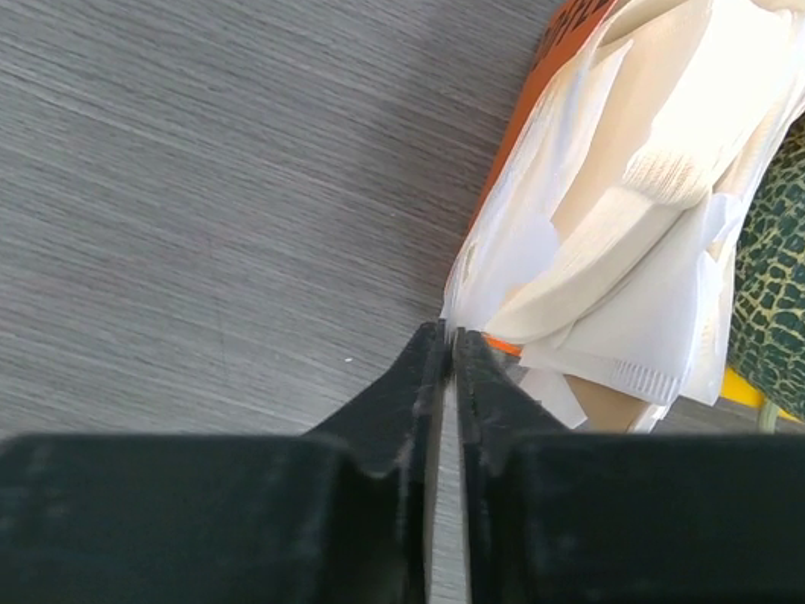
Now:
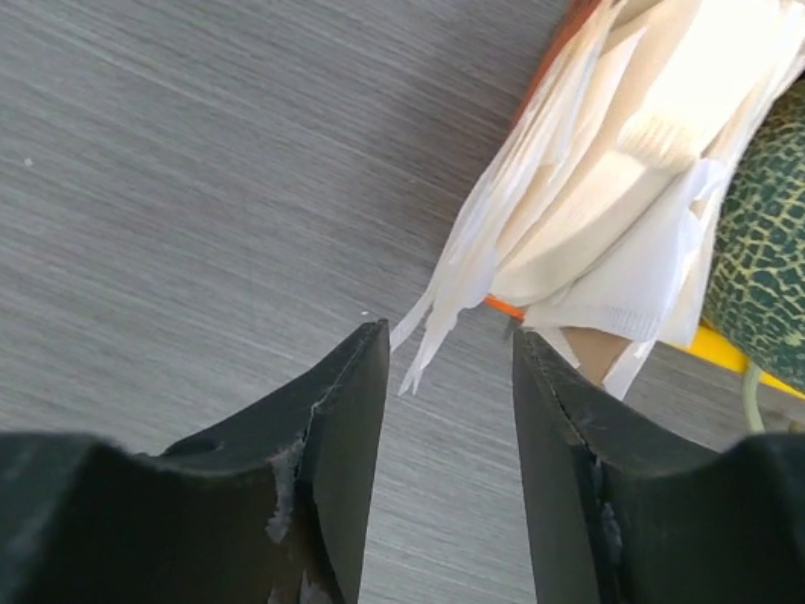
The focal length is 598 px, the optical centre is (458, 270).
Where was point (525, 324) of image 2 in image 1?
[522, 363]
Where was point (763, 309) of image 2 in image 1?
[787, 353]
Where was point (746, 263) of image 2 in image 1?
[767, 304]
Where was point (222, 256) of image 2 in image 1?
[189, 308]
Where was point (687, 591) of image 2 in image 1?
on the gripper
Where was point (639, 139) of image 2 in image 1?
[646, 173]
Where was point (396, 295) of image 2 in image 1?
[382, 339]
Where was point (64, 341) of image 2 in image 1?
[16, 412]
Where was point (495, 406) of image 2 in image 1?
hidden
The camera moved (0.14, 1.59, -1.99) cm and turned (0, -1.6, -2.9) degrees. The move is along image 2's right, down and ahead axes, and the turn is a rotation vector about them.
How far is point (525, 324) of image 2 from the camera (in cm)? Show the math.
Same point in image 1: (522, 363)
Lens distortion: small
Without the rotation = (522, 363) rotated by (0, 1.6, 2.9) degrees = (534, 367)
Shift in y = 367 - 324 = 43 px
Pixels from centre = 367 - 270 = 97 px
Depth = (focal length · move down - pixels from centre · move ahead) / shift = (598 · 1.59 - 97 · (-1.99)) / 43 = (950.82 - (-193.03)) / 43 = 1143.85 / 43 = 26.6 cm
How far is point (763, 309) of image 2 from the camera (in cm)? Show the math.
Same point in image 1: (787, 353)
Lens distortion: small
Without the rotation = (787, 353) rotated by (0, 1.6, 2.9) degrees = (804, 372)
Shift in y = 372 - 309 = 63 px
Pixels from centre = 372 - 270 = 102 px
Depth = (focal length · move down - pixels from centre · move ahead) / shift = (598 · 1.59 - 102 · (-1.99)) / 63 = (950.82 - (-202.98)) / 63 = 1153.8 / 63 = 18.3 cm
